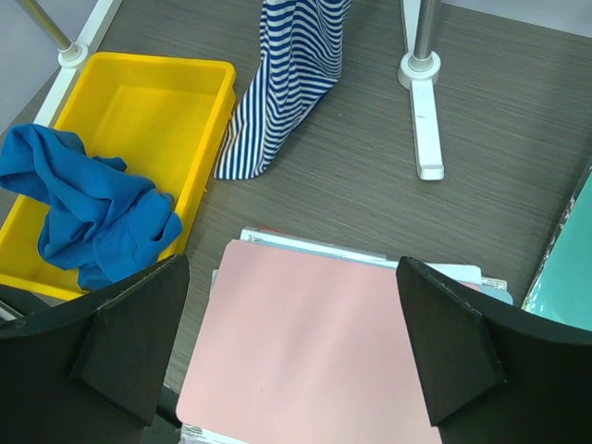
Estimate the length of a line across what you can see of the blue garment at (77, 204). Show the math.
Real size ≈ 16.0 cm
Endpoints: (41, 254), (111, 158)
Apparent size = sqrt((111 - 41)^2 + (254 - 158)^2) = 119 px
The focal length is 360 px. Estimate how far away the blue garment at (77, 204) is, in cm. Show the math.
Distance = focal length * real size / apparent size = 360 * 16.0 / 119 = 48.4 cm
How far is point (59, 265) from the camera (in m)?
0.482
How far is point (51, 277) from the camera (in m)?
0.507
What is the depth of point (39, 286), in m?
0.441
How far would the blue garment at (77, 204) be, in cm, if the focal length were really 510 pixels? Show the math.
Distance = focal length * real size / apparent size = 510 * 16.0 / 119 = 68.6 cm
